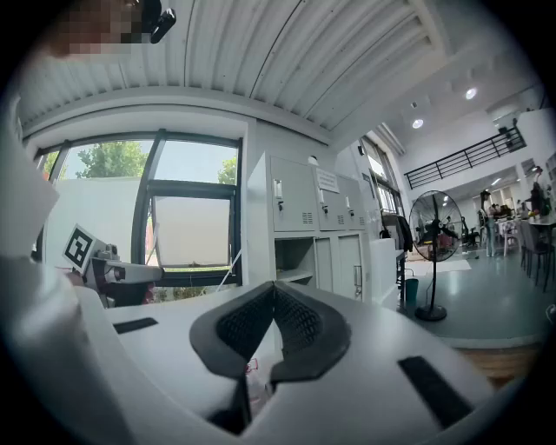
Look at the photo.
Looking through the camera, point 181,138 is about 117.5 centimetres away.
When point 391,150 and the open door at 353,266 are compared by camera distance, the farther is point 391,150.
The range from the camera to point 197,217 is 120.6 centimetres.
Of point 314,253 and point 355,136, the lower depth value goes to point 314,253.
